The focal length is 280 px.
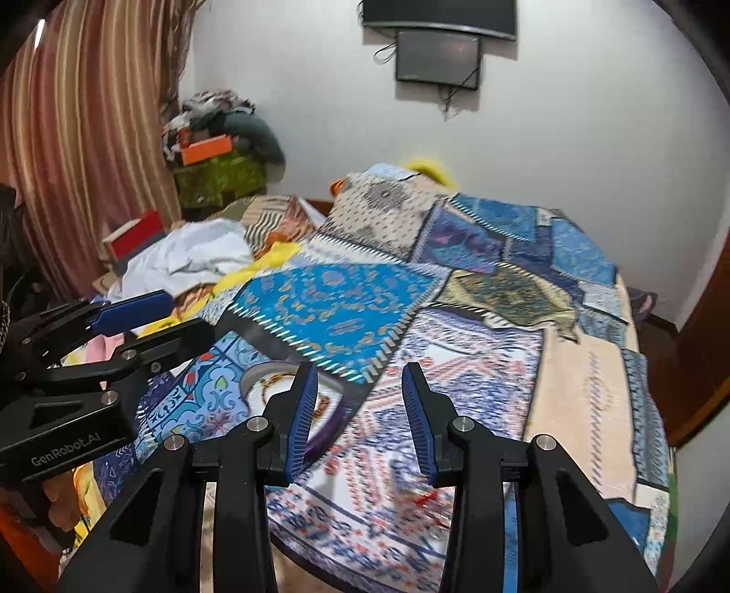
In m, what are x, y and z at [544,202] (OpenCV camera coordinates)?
(0.972, -0.509, 1.144)

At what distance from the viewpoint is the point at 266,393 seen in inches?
9.77

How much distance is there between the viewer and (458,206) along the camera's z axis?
0.664 m

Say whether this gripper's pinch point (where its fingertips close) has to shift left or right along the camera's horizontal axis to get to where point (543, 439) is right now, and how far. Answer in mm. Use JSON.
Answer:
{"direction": "right", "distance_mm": 54}

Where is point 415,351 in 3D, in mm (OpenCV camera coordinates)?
(68, 56, 314)

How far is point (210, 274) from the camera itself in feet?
2.210

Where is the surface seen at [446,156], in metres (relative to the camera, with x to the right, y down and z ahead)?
(0.458, -0.735, 1.235)

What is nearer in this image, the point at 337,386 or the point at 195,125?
the point at 337,386

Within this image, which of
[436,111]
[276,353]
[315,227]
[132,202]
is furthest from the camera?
[132,202]

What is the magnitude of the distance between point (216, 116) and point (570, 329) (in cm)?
172.1

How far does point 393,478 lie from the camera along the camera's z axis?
175 millimetres

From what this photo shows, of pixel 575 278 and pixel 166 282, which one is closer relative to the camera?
pixel 575 278

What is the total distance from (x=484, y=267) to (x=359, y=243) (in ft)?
0.872

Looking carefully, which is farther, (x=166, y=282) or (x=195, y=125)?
(x=195, y=125)

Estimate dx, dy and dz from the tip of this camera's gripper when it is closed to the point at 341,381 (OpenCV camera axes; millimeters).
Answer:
(-15, 46, 159)

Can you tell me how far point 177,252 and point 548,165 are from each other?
1.593m

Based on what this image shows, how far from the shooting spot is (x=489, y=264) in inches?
18.63

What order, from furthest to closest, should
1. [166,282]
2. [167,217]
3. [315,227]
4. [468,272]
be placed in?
[167,217] > [315,227] > [166,282] > [468,272]

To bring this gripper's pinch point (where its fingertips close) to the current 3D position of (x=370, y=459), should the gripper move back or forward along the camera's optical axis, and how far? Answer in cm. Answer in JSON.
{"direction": "forward", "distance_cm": 5.8}

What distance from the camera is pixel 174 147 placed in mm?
1210

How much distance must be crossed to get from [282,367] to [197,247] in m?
0.702

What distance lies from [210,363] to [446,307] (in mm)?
306

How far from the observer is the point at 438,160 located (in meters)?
1.267

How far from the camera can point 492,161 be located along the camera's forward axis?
1.151 m

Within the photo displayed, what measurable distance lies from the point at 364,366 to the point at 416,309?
111 mm

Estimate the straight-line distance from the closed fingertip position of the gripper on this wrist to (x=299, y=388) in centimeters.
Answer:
4.0

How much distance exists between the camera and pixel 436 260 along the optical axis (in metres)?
0.579
